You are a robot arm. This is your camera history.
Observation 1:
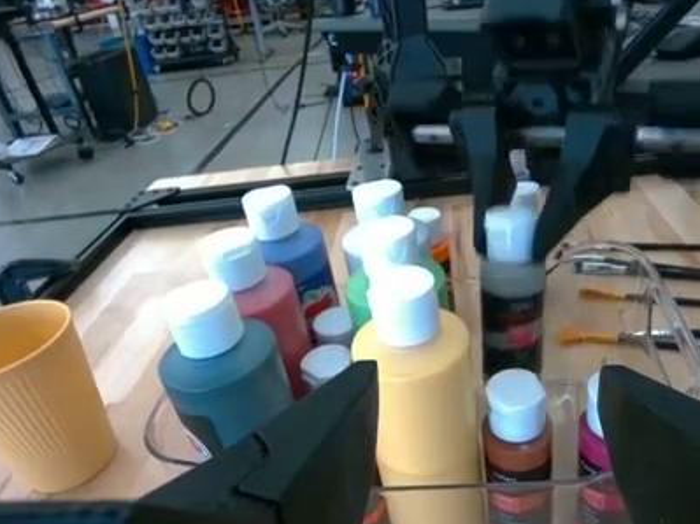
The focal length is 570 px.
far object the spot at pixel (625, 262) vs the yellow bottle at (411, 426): spot at pixel (625, 262)
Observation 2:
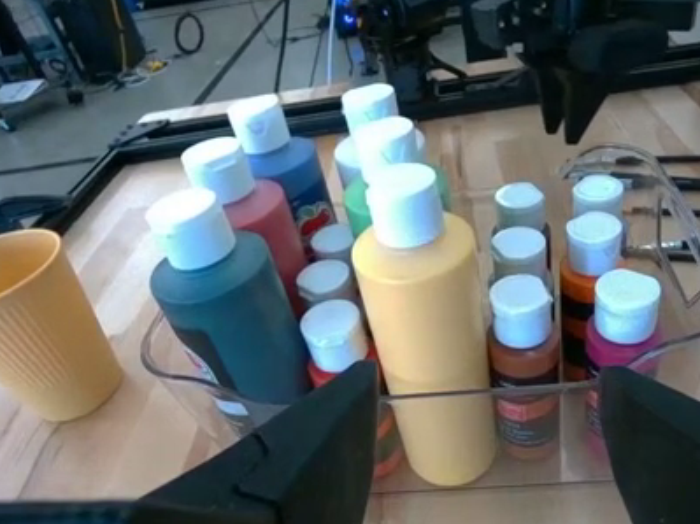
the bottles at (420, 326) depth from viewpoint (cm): 21.6
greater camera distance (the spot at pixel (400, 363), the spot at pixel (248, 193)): spot at pixel (248, 193)
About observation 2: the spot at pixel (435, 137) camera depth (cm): 63.3
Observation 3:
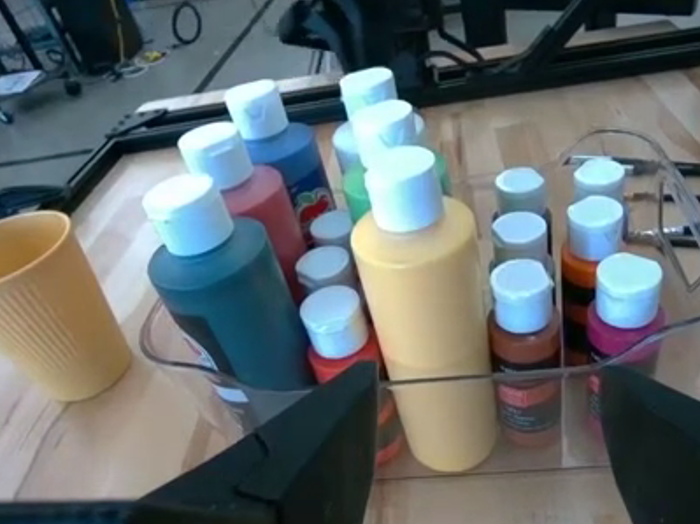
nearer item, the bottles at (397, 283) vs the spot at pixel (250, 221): bottles at (397, 283)
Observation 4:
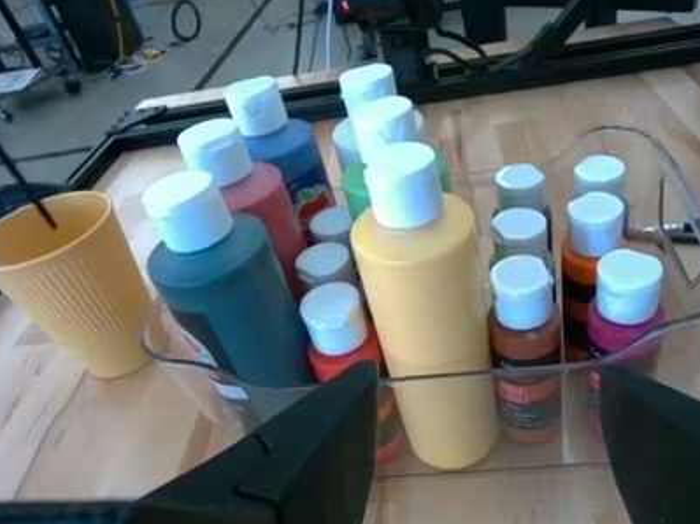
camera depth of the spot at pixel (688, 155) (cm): 46.1
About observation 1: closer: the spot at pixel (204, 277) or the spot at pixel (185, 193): spot at pixel (204, 277)
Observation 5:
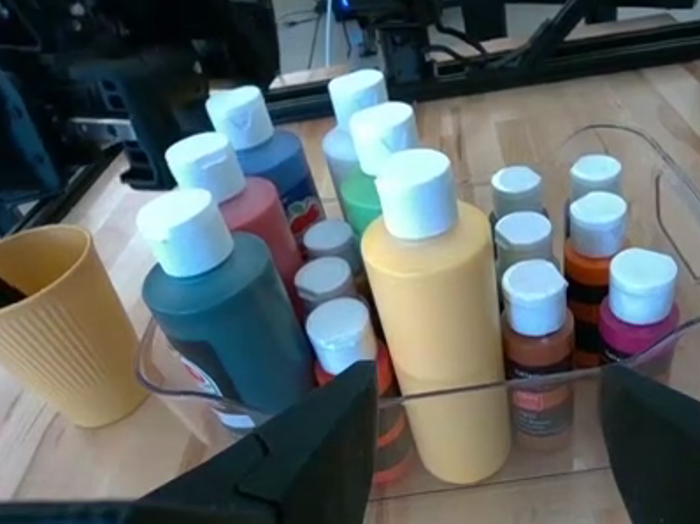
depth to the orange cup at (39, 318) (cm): 31.8
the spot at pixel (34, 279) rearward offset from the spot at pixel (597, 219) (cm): 11.6
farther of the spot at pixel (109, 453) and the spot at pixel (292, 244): spot at pixel (109, 453)
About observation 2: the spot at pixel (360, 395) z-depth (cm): 9.2
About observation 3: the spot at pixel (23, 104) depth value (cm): 405.2
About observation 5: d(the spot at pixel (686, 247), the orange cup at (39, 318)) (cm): 32.9
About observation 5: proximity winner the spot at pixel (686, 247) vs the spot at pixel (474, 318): spot at pixel (474, 318)
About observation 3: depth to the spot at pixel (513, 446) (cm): 26.2
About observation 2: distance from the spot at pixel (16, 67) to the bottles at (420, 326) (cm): 460.9
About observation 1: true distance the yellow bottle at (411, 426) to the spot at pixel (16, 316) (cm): 29.6
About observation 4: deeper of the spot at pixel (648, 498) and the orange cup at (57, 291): orange cup at (57, 291)
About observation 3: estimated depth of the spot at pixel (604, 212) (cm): 25.8
